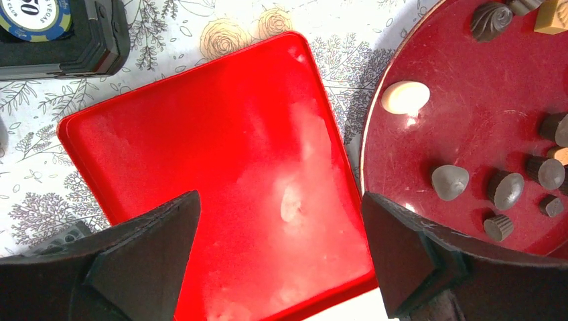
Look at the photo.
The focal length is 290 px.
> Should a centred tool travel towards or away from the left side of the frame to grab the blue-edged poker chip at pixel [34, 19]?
Towards
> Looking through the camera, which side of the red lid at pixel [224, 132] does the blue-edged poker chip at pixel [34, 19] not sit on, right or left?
Right
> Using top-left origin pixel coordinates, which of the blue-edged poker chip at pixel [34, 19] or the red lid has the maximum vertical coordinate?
The red lid
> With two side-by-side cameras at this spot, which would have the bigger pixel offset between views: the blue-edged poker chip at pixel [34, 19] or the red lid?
The blue-edged poker chip
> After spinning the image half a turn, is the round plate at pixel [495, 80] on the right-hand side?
No
